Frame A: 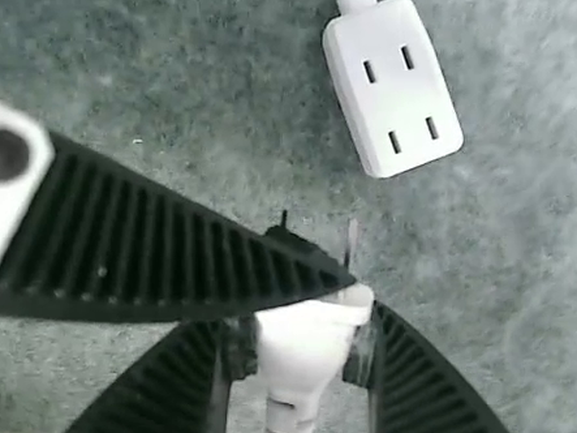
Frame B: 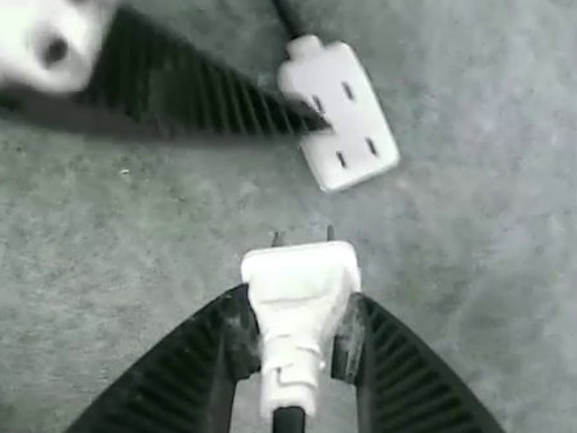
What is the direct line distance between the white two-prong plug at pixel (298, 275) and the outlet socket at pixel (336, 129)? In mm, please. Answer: I get 97 mm.
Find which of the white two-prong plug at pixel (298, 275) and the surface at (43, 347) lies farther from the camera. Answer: The surface at (43, 347) is further away.
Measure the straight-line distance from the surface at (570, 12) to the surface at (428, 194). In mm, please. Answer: It comes to 101 mm.
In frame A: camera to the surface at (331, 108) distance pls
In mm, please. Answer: The depth is 202 mm.
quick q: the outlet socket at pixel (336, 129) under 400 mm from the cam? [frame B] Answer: yes
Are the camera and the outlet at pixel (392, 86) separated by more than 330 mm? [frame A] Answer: no
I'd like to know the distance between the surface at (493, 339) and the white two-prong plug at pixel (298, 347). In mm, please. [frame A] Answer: Estimated: 132 mm.
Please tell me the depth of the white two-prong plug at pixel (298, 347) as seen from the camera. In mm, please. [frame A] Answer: Somewhere near 122 mm.
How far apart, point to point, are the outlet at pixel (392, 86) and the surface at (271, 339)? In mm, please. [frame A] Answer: About 96 mm.
